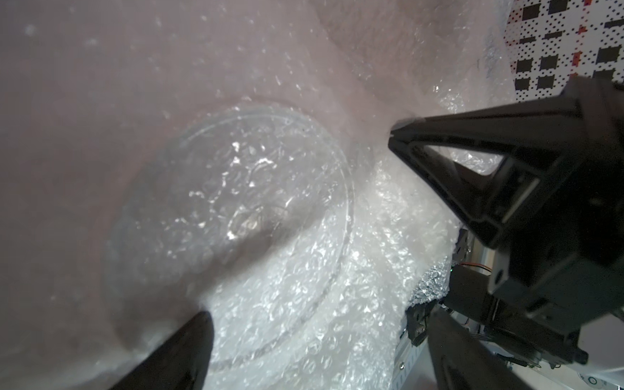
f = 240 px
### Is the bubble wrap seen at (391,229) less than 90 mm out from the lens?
No

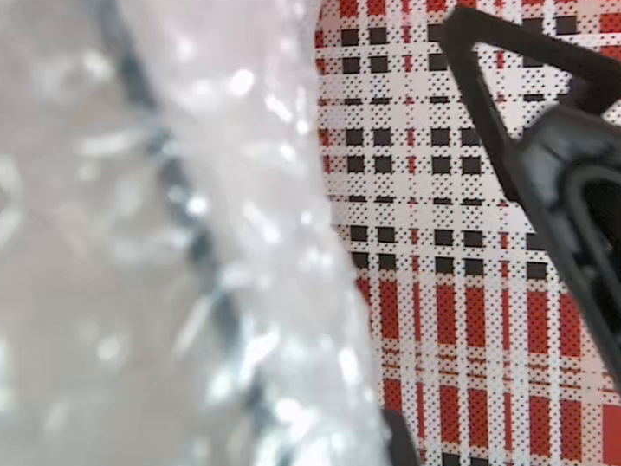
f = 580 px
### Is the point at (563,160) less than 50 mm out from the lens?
No

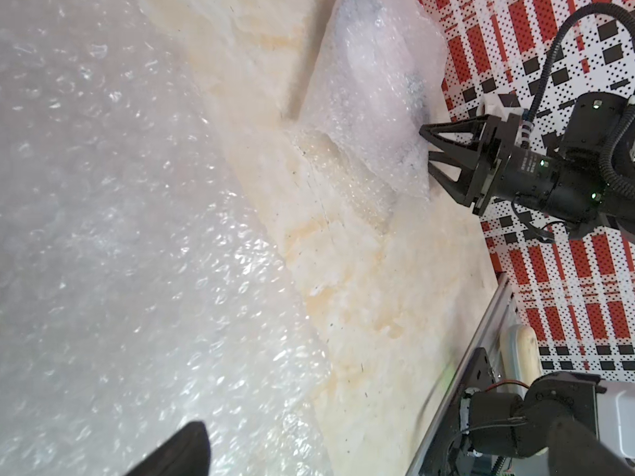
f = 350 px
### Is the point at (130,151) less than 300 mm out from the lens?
Yes

